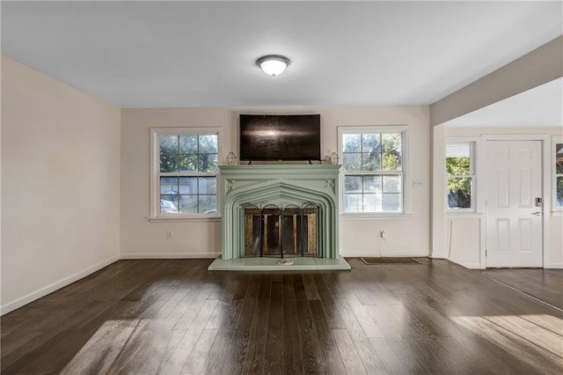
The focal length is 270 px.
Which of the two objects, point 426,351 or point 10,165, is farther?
point 10,165

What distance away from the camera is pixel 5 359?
6.15 feet

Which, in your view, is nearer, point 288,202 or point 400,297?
point 400,297

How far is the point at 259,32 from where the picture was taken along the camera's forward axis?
226 cm

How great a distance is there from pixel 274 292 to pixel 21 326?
2273 millimetres

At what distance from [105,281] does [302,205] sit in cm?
287

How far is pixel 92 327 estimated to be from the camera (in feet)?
7.54

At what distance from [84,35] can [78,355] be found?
2.51m

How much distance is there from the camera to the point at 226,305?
8.91 ft

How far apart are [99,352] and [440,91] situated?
15.4ft

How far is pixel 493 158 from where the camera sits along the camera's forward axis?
4535 mm

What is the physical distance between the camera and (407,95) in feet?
12.9

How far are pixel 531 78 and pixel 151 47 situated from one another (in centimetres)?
364

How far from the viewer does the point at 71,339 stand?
2.13 meters

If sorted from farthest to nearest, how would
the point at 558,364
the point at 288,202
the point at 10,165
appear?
the point at 288,202
the point at 10,165
the point at 558,364

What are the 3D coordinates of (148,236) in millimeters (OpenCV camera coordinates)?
(-2200, 806, 4473)

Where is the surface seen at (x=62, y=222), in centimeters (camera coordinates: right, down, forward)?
(-267, 42, 329)

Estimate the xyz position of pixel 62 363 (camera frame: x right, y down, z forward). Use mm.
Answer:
(-1497, 1197, 1848)

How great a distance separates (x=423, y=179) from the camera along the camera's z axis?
446 cm

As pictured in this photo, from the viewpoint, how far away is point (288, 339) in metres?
2.10

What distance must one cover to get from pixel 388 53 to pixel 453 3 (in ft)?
2.48

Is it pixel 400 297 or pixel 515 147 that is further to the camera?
pixel 515 147

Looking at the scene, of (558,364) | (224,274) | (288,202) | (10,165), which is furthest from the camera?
(288,202)
